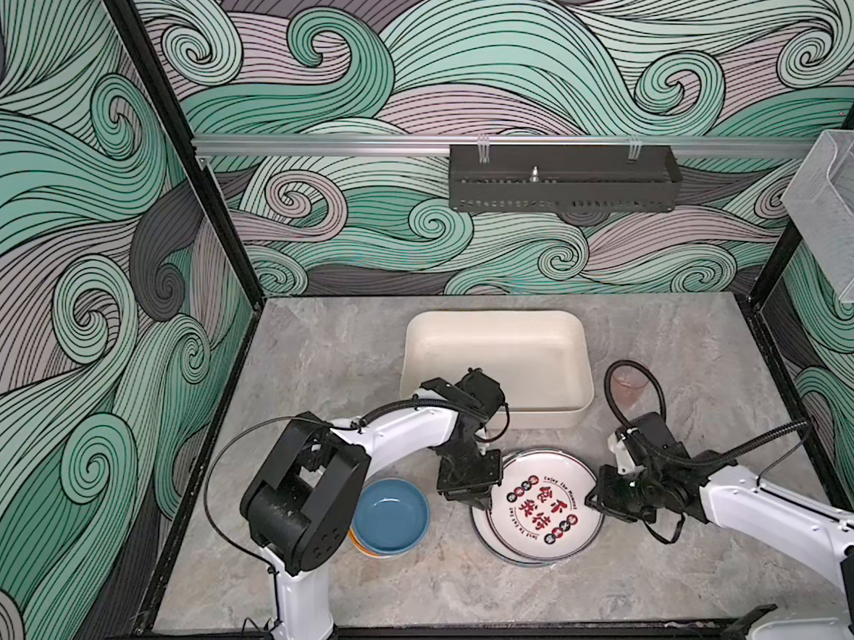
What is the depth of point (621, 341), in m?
1.177
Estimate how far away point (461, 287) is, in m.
1.275
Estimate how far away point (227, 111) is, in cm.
95.2
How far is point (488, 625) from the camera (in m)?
0.815
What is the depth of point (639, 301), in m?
1.252
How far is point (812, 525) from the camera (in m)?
0.501
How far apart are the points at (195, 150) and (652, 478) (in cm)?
97.0
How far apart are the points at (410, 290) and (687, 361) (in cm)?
65.1
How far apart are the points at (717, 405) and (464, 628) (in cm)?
63.8
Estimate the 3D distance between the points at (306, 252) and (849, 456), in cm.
118.1
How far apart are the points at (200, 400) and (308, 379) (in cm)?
20.9
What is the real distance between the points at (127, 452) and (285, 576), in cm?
47.8
